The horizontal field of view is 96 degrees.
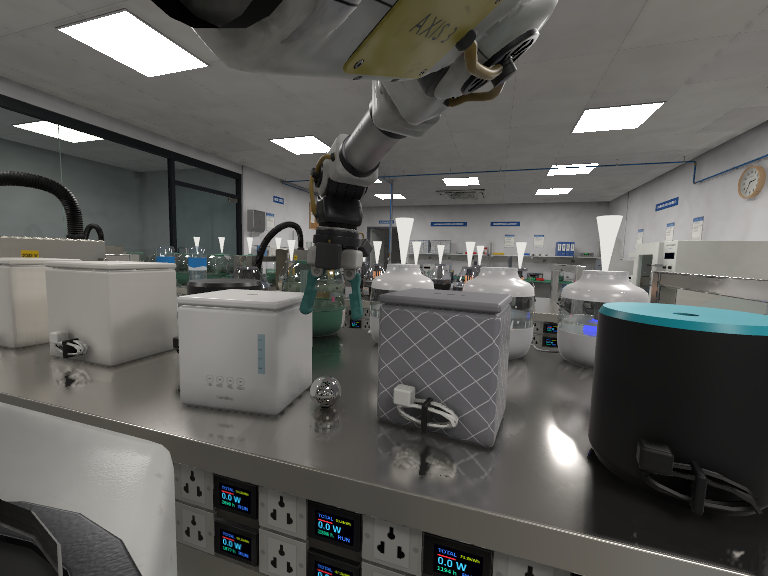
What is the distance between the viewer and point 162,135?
3988 millimetres

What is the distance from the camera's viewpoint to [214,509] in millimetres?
462

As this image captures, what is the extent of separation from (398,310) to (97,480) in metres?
0.405

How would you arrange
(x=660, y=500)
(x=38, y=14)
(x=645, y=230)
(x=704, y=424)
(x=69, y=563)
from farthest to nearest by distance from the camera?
1. (x=645, y=230)
2. (x=38, y=14)
3. (x=660, y=500)
4. (x=704, y=424)
5. (x=69, y=563)

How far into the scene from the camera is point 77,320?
0.727 meters

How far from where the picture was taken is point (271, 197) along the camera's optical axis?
19.417 feet

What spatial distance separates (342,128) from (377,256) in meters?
2.261

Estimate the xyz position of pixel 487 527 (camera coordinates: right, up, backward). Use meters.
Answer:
(0.101, -0.234, -0.334)

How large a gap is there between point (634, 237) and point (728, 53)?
452.4 centimetres

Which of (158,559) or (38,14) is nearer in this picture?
(158,559)

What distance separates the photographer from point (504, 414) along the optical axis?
542mm

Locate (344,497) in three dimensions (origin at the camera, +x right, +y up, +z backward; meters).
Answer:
(-0.044, -0.234, -0.381)

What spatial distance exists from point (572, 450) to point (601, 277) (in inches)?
18.59

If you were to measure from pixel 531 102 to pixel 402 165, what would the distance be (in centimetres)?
234.2

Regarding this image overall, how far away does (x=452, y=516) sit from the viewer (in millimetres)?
344

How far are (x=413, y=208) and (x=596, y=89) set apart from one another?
20.707 feet

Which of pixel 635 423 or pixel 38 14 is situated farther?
pixel 38 14

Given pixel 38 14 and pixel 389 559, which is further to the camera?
pixel 38 14

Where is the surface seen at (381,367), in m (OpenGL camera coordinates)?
(-0.004, -0.116, -0.499)

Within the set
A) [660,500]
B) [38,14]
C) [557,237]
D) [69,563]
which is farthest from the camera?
[557,237]

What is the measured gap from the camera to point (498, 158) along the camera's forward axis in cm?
455.2

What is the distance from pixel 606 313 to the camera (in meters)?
0.406

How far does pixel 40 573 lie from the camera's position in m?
0.061
